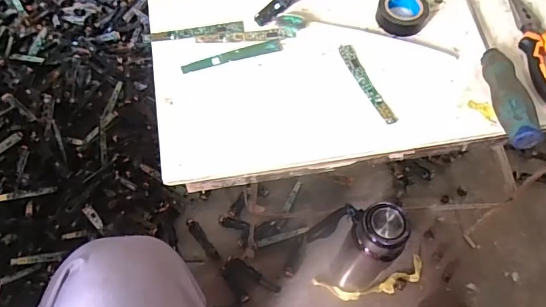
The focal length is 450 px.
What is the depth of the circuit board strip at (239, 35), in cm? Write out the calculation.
Opposite edges: (195, 41), (295, 32)
Actual span ≈ 10.2 cm
Apparent span = sqrt((295 - 195)^2 + (41 - 32)^2) = 100 px
Distance = focal length * actual span / apparent span = 450 * 10.2 / 100 = 45.9 cm
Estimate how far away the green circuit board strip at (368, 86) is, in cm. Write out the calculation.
Opposite edges: (342, 44), (391, 124)
Actual span ≈ 8.9 cm
Apparent span = sqrt((391 - 342)^2 + (124 - 44)^2) = 94 px
Distance = focal length * actual span / apparent span = 450 * 8.9 / 94 = 42.6 cm
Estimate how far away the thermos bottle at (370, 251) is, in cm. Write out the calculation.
Opposite edges: (367, 208), (367, 288)
Actual span ≈ 12.6 cm
Apparent span = 288 - 208 = 80 px
Distance = focal length * actual span / apparent span = 450 * 12.6 / 80 = 70.9 cm
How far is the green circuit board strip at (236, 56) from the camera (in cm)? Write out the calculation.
Opposite edges: (180, 68), (281, 44)
Actual span ≈ 10.1 cm
Apparent span = sqrt((281 - 180)^2 + (68 - 44)^2) = 104 px
Distance = focal length * actual span / apparent span = 450 * 10.1 / 104 = 43.7 cm
